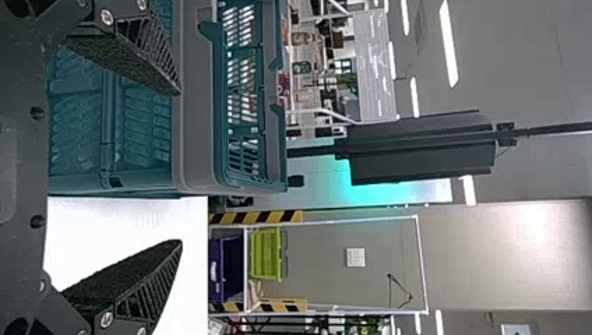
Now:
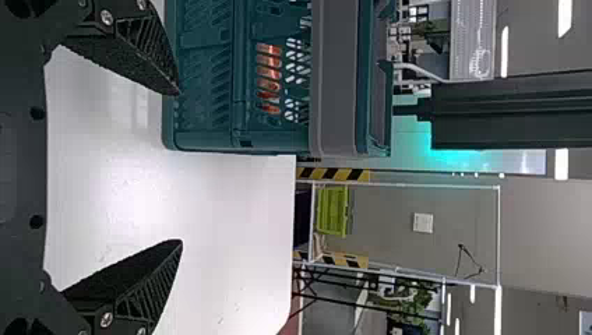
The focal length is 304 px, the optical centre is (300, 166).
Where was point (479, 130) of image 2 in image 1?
[389, 165]
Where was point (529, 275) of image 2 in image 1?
[453, 296]
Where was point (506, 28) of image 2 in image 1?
[413, 79]
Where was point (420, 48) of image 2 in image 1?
[347, 95]
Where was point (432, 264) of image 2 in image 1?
[368, 298]
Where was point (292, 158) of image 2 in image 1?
[202, 200]
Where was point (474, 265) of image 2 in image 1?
[404, 294]
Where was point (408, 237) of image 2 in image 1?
[343, 274]
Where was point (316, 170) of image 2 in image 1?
[249, 215]
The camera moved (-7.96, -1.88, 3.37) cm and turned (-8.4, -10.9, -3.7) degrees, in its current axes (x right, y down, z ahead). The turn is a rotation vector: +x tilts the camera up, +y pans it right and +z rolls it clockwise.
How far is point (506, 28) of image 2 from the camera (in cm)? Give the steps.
Match in image 1: (413, 79)
Lens distortion: small
With the camera's turn undone = (413, 79) rotated by (8.4, 10.9, 3.7) degrees = (502, 27)
Shift in x = 502 - 506 = -4 px, too small to triangulate
Depth: about 514.3 cm
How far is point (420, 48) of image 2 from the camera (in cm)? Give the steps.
Match in image 1: (347, 95)
Lens distortion: small
With the camera's turn undone = (347, 95) rotated by (8.4, 10.9, 3.7) degrees = (419, 46)
Shift in y = 46 - 48 = -2 px, too small to triangulate
Depth: about 783.2 cm
